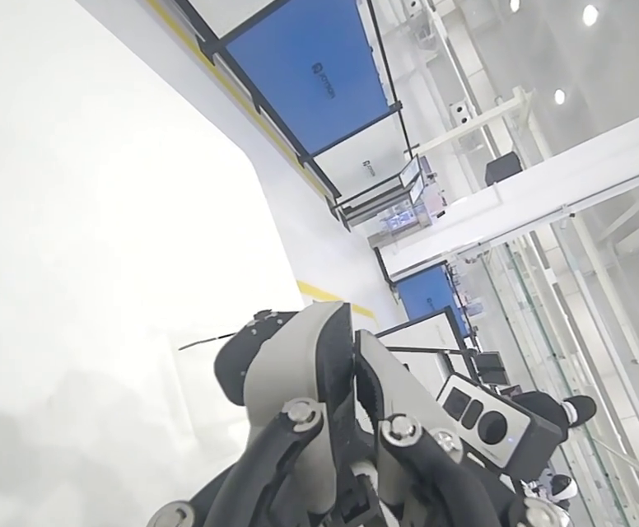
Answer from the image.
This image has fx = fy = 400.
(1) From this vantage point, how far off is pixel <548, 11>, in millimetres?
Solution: 3577 mm
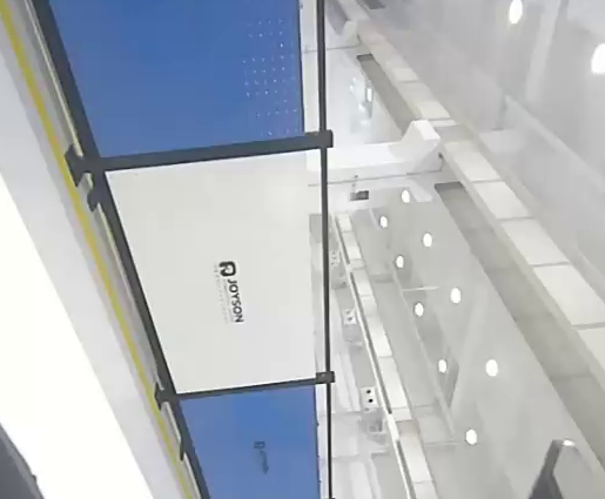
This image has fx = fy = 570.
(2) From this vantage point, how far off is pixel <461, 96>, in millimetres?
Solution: 5516 mm
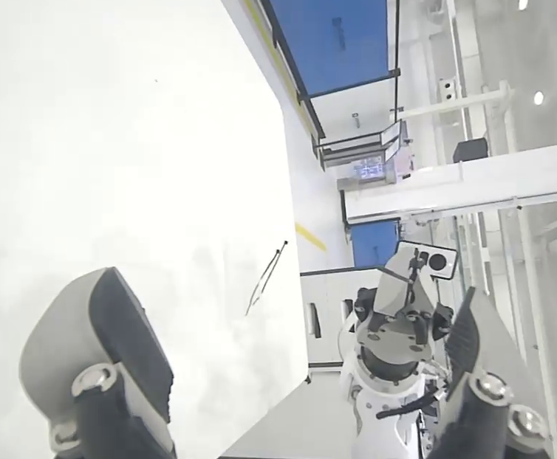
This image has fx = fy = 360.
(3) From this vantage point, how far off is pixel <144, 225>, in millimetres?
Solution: 286 mm
